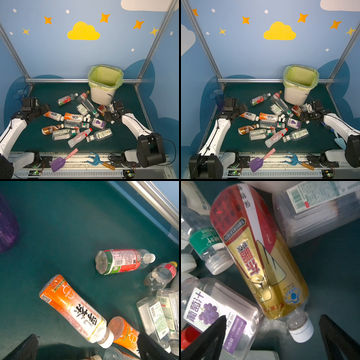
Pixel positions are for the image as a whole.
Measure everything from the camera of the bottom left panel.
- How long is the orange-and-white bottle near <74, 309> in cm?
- approx. 18.2 centimeters
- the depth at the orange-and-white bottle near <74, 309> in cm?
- approx. 19.6 centimeters
